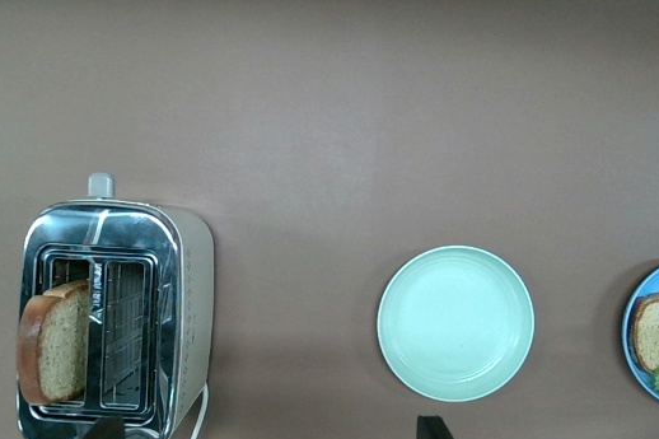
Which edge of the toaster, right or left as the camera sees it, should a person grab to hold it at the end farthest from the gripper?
Left.
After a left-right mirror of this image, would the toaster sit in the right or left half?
Right.
